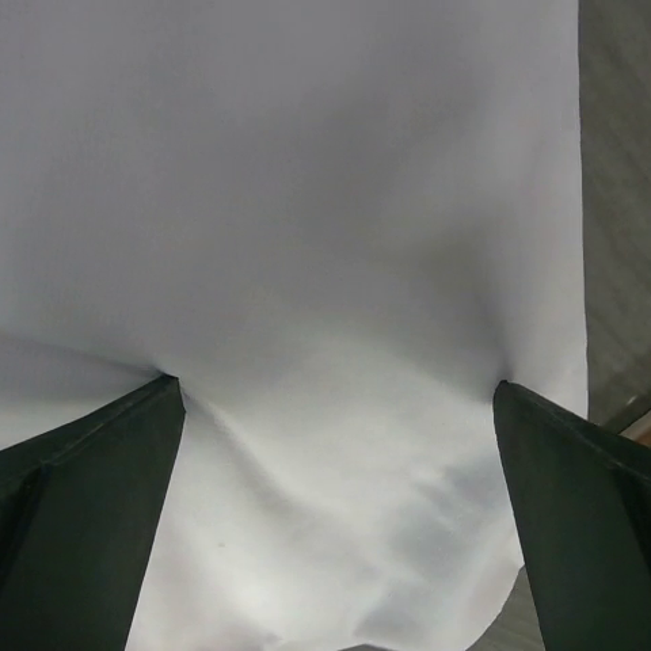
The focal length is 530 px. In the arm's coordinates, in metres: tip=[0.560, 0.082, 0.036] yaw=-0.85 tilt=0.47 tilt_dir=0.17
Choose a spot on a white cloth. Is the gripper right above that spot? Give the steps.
White cloth: at (297, 206)
Where the gripper would land: (337, 388)
Offset right in the image: about -0.010 m
Offset up in the image: about 0.053 m
Image right, in the arm's axes = (cos(yaw), sin(yaw)) = (cos(-0.85), sin(-0.85)) = (0.660, -0.751)
Image up, in the arm's axes = (-sin(yaw), cos(yaw)) = (0.751, 0.660)
Move = offset right * image right + offset up * image up = -0.010 * (0.660, -0.751) + 0.053 * (0.751, 0.660) = (0.033, 0.042) m
New position = tip + move = (0.560, 0.082) + (0.033, 0.042) = (0.593, 0.124) m
Distance to move = sqrt(0.033^2 + 0.042^2) = 0.053 m
Lined up (within 0.02 m)? 0.053 >= 0.02, so no
